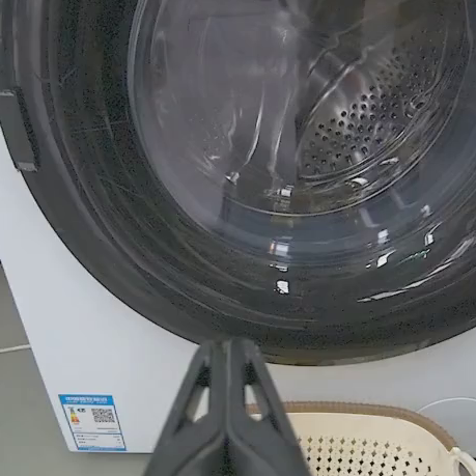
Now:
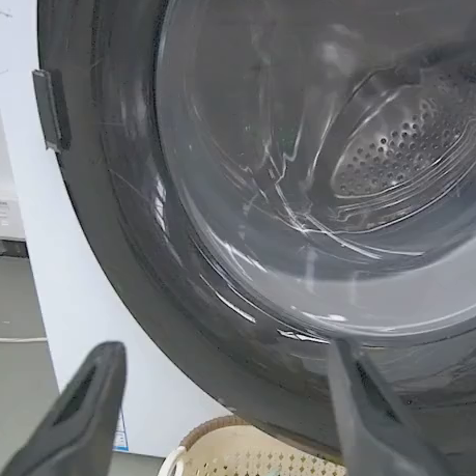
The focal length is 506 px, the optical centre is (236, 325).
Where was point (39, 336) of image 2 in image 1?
[22, 344]
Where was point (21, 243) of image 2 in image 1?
out of view
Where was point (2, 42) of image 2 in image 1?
out of view
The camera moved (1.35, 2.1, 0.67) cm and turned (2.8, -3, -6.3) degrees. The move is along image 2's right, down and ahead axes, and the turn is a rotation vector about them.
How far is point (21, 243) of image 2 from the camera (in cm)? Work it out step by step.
Match in image 1: out of view, so can't triangulate
Depth ≈ 120.8 cm
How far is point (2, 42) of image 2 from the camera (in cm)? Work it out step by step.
Match in image 1: out of view, so can't triangulate
Depth ≈ 40.7 cm
